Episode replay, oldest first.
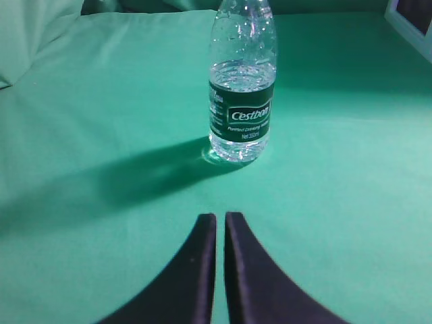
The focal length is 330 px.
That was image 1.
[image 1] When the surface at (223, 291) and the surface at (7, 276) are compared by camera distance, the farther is the surface at (7, 276).
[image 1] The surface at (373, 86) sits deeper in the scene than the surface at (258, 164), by 12 cm.
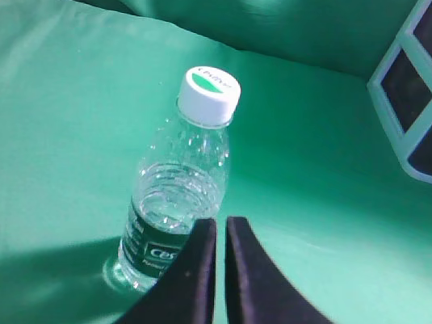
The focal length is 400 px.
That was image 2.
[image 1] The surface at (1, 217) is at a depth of 28 cm.
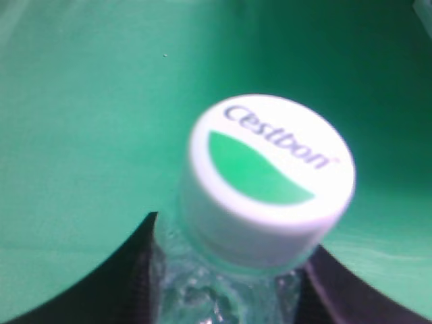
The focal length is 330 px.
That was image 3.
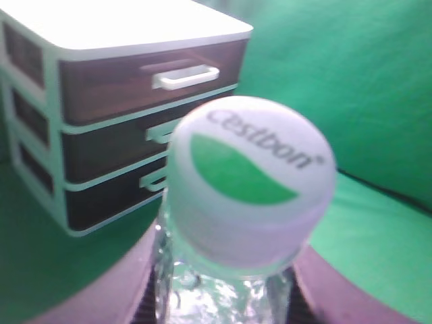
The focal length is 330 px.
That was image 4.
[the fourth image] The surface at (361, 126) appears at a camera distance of 69 cm.
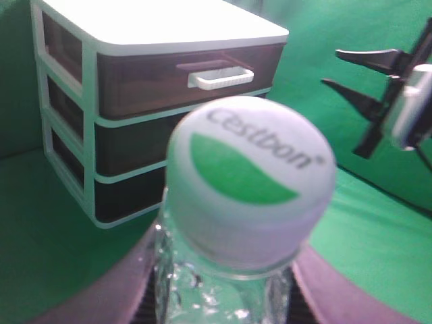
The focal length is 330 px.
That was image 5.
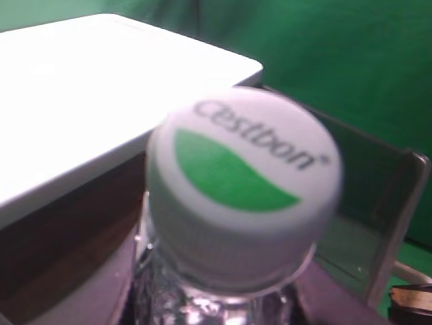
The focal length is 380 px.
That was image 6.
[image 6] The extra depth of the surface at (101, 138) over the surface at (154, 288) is 17 cm.
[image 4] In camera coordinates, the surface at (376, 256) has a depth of 59 cm.
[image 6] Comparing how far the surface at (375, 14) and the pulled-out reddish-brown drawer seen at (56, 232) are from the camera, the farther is the surface at (375, 14).
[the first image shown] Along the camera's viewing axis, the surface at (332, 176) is 32 cm out.
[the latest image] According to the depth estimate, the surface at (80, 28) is 45 cm from the camera.
